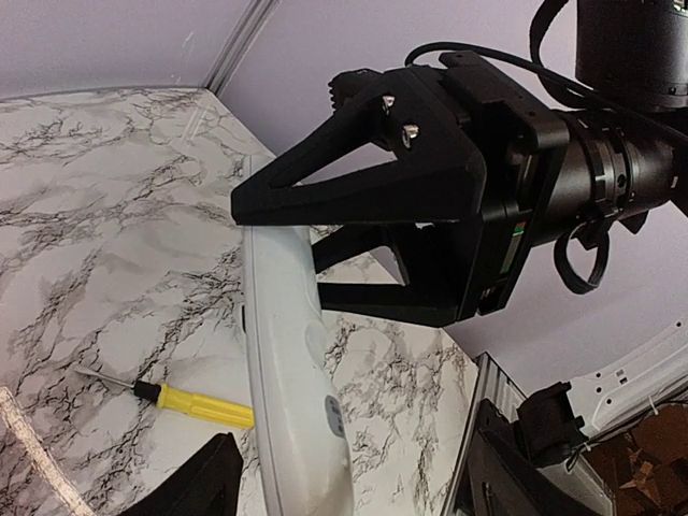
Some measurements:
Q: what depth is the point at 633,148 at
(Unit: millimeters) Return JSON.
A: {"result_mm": 114}
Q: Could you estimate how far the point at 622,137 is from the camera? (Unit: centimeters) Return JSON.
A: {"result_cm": 11.5}
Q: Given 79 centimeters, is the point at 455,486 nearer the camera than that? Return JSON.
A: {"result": true}
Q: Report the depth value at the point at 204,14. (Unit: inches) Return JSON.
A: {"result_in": 18.6}
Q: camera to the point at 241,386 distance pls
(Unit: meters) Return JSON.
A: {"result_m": 0.296}
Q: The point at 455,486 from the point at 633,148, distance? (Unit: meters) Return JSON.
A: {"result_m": 0.397}
